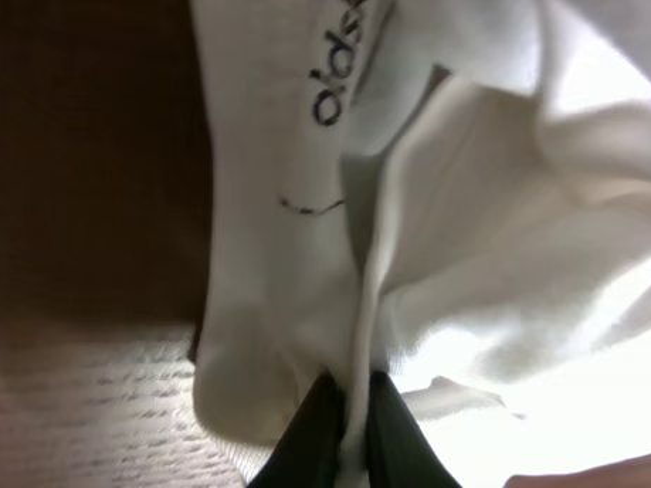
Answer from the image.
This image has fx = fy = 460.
To bring the fingertips to the neck label at (346, 63), the gripper must move 0.2 centimeters to the right, 6.3 centimeters up and 1.5 centimeters forward.
